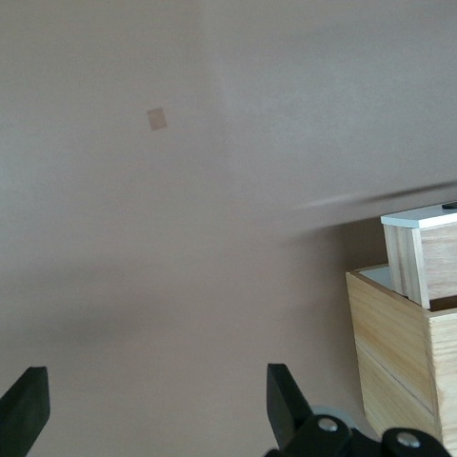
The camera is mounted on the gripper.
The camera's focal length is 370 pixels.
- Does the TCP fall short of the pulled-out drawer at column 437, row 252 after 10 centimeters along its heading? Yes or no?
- Yes
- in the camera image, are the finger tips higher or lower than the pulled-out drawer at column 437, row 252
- In the camera image, the finger tips appear lower than the pulled-out drawer at column 437, row 252.
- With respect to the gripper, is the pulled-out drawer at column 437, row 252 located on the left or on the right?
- Should be right.
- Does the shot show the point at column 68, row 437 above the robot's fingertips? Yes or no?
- No.
